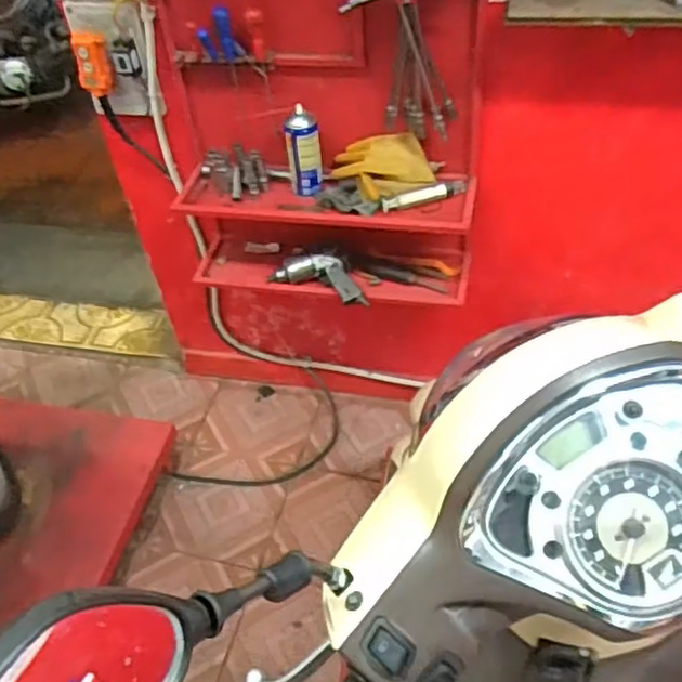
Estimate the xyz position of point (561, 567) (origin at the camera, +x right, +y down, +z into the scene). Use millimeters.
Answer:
(146, 150, 474)

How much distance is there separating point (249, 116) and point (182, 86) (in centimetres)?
16.3

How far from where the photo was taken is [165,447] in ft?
5.727

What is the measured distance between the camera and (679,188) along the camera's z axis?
135.7 centimetres

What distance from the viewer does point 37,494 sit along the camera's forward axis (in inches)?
66.09

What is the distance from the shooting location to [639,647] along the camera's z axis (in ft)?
2.507

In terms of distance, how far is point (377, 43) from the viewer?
4.299 ft

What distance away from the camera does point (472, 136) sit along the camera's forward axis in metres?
1.380

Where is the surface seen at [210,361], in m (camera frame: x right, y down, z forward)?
(-0.362, 0.056, 1.989)

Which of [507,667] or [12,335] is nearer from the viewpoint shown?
[507,667]

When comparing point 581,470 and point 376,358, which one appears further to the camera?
point 376,358

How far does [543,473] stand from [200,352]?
157.1 cm

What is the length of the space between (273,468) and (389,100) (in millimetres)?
965

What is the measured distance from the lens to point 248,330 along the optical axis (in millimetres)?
1889

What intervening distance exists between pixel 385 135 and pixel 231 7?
367 mm

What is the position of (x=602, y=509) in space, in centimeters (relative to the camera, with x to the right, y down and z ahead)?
(17.7, 11.4, 48.6)

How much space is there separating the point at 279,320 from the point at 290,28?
29.17 inches

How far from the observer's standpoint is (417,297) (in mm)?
1515

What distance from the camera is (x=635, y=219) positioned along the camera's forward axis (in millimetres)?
1417

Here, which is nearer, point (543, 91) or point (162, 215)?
point (543, 91)

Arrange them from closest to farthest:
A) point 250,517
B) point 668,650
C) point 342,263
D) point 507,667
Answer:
point 668,650, point 507,667, point 342,263, point 250,517

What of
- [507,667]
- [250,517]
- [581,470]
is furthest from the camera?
[250,517]

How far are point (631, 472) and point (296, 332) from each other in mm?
1415
